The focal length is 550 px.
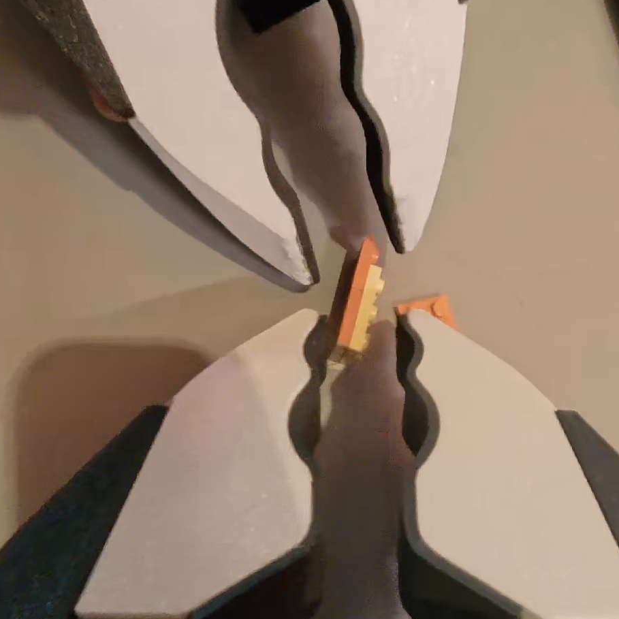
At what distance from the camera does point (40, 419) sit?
0.14 m

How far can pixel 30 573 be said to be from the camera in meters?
0.07

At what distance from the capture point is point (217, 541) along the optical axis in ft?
0.23

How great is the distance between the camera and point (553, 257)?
17.1 cm

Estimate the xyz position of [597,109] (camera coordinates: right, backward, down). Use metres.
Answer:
(0.104, -0.193, -0.071)

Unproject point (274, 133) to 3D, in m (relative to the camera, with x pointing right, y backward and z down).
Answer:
(-0.009, -0.174, -0.052)

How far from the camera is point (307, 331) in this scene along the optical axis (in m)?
0.12

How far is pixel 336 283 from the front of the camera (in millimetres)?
160

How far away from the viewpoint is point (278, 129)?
0.17m

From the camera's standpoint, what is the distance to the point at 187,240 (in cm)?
15.9

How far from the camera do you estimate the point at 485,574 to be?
0.06 metres
